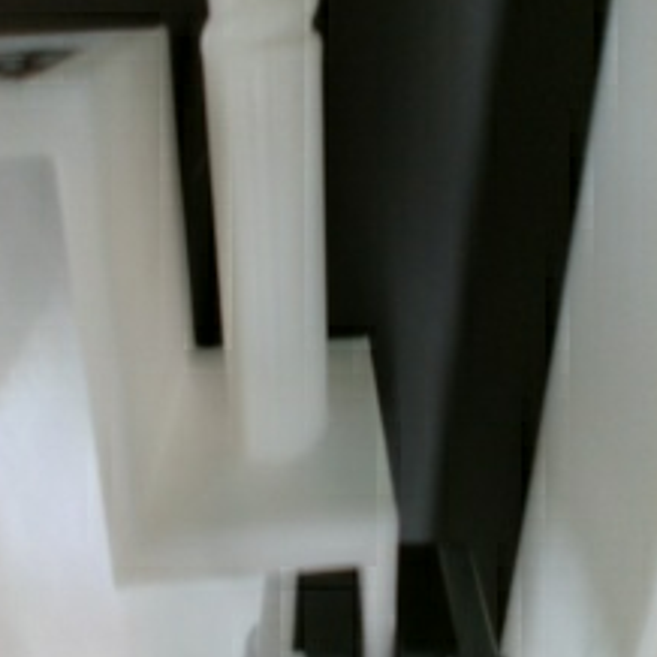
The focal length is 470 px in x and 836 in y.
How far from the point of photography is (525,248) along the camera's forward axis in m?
0.080

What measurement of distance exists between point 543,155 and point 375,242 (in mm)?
29

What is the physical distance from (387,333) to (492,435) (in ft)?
0.077

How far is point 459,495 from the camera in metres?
0.091

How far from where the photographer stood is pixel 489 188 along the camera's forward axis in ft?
0.271

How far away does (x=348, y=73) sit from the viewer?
7.4 cm

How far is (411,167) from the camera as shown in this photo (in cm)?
8.0

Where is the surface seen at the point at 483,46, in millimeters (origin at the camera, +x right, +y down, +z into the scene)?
(25, -26, 77)

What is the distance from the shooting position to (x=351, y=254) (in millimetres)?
77

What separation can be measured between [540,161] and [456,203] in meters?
0.014

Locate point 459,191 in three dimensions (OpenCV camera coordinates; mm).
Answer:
(23, -13, 82)

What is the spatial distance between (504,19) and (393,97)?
19mm

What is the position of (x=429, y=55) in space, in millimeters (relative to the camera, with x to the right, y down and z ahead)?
(16, -25, 77)

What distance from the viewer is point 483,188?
3.25 inches

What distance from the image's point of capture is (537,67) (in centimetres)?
7.9

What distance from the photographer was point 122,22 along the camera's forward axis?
0.068 metres

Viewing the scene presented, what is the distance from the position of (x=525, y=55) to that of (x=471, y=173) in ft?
0.044
